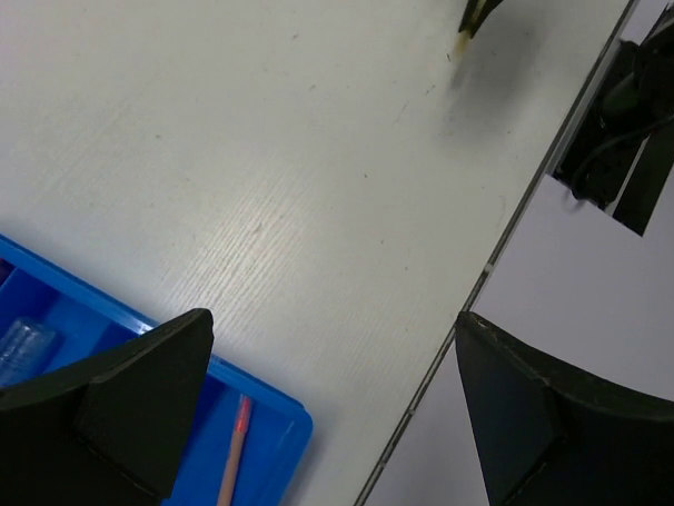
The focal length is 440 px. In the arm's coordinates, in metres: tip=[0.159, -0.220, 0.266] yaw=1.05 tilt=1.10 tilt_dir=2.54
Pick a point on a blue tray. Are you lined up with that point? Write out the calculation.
Blue tray: at (36, 299)
Going straight down, the gripper lands at: (302, 346)
Offset right in the picture ~ -0.233 m
Offset up in the picture ~ 0.039 m
Picture right, in the arm's axes = (cos(yaw), sin(yaw)) = (cos(1.05), sin(1.05)) = (0.498, 0.867)
Picture up, in the arm's axes = (-sin(yaw), cos(yaw)) = (-0.867, 0.498)
Move = offset right * picture right + offset up * picture up = -0.233 * (0.498, 0.867) + 0.039 * (-0.867, 0.498) = (-0.150, -0.183) m
Goal = tip + move = (0.159, -0.220) + (-0.150, -0.183) = (0.009, -0.403) m
Distance to move = sqrt((-0.150)**2 + (-0.183)**2) = 0.237 m
Lined up (within 0.02 m)? 0.237 >= 0.02, so no
